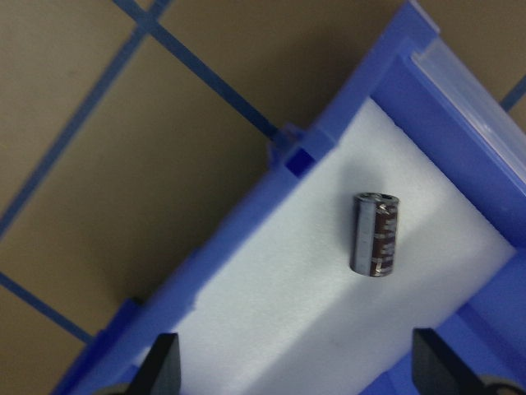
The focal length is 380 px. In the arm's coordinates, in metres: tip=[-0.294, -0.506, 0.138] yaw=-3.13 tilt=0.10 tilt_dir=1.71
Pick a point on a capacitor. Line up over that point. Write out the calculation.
Capacitor: pixel (376, 209)
Going straight down, the gripper lands at: (278, 238)
Offset right in the image ≈ 0.070 m
Offset up in the image ≈ 0.026 m
Image right, in the arm's axes = (cos(yaw), sin(yaw)) = (cos(-3.13), sin(-3.13)) = (-1.000, -0.012)
Image up, in the arm's axes = (-sin(yaw), cos(yaw)) = (0.012, -1.000)
Move = offset right × image right + offset up × image up = 0.070 × (-1.000, -0.012) + 0.026 × (0.012, -1.000) = (-0.070, -0.027) m
New position = tip + move = (-0.294, -0.506) + (-0.070, -0.027) = (-0.364, -0.533) m
Distance to move = √((-0.070)² + (-0.027)²) = 0.075 m
Lined up before moving (within 0.02 m)? 0.075 ≥ 0.02, so no
